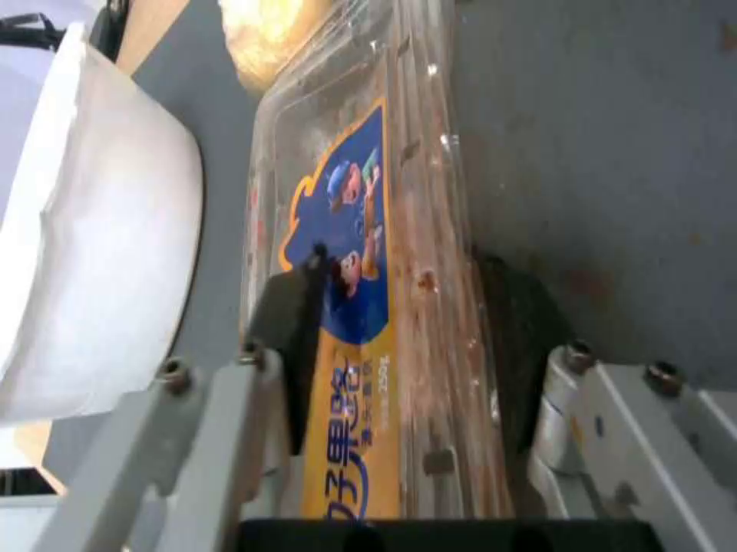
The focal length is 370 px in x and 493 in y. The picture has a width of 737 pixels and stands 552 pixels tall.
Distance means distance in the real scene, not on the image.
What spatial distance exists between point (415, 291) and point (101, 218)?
0.200m

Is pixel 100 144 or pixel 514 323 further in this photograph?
pixel 100 144

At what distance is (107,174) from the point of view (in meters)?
0.222

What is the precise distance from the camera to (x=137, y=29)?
573 mm

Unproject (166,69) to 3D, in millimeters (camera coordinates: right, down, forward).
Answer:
(-236, -181, 432)

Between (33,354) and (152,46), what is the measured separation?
0.408m

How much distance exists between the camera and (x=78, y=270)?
8.18 inches

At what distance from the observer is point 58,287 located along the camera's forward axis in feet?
0.661

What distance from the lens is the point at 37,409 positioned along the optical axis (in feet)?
0.762

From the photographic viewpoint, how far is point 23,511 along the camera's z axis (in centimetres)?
150.0

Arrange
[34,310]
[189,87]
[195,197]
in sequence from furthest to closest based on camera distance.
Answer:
1. [189,87]
2. [195,197]
3. [34,310]

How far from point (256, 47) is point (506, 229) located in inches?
6.15

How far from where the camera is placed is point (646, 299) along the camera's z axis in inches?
3.97

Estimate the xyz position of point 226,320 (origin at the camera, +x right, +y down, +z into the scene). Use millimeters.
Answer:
(-92, 21, 242)

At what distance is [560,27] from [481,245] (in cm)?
6.3

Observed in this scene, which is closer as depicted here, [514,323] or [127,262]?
[514,323]

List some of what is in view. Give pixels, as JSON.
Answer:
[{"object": "clear two-compartment tray", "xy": [361, 307]}]

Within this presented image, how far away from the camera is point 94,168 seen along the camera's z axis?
215 millimetres
